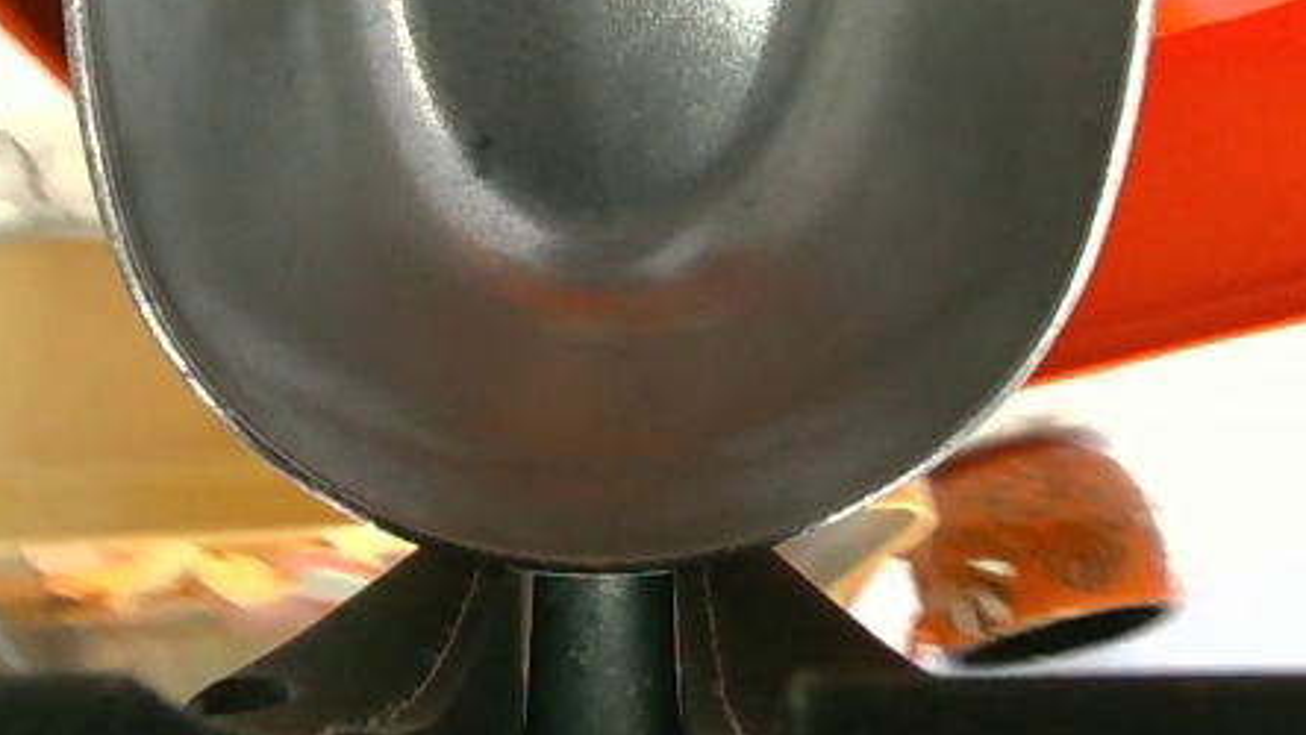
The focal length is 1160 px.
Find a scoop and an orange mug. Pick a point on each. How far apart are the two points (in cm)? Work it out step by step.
Scoop: at (613, 19), depth ≈ 11.4 cm
Orange mug: at (1039, 563), depth ≈ 33.8 cm
Difference across the image ≈ 15.4 cm
Depth difference = 33.8 - 11.4 = 22.4 cm
Straight-line distance = √(difference across the image² + depth difference²) = √(15.4² + 22.4²) = 27.2 cm
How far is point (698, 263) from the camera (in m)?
0.119
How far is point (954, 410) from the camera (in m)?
0.102
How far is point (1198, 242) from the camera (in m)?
0.174
